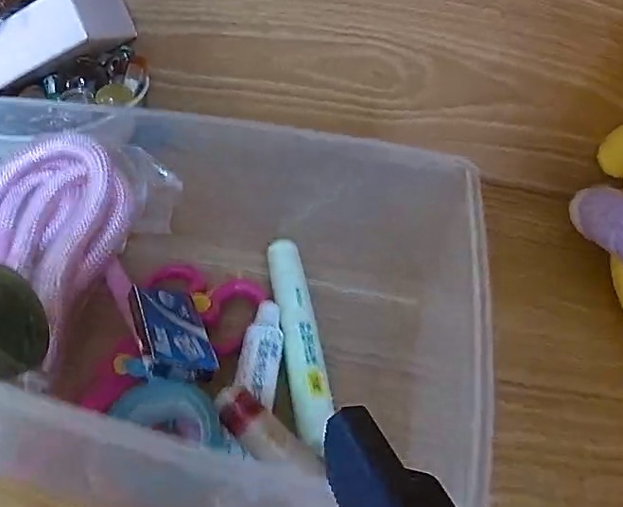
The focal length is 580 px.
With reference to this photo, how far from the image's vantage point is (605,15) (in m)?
0.288

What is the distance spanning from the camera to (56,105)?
0.256m

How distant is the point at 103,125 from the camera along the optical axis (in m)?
0.257

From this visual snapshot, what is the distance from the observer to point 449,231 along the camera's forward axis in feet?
0.827

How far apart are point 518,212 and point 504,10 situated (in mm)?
120

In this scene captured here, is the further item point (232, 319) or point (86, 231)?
point (232, 319)

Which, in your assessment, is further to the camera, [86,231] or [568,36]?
[568,36]

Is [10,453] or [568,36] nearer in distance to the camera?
[10,453]

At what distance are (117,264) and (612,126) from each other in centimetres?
30.4

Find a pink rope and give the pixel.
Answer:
(44,202)

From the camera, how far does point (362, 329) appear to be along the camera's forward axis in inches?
10.58

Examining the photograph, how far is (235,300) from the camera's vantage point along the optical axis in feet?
0.864

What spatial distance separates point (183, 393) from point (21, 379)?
0.057 meters

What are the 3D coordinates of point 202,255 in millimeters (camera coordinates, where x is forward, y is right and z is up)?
(288, -54, -1)

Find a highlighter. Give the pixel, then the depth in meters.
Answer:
[300,335], 0.236 meters

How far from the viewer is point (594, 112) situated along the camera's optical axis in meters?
0.328

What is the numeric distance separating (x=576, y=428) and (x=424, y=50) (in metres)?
0.217

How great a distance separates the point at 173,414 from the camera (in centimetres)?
18.5

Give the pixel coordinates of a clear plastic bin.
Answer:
[475,305]

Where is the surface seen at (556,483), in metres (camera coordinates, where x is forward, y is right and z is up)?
(0.215, 0.107, -0.091)
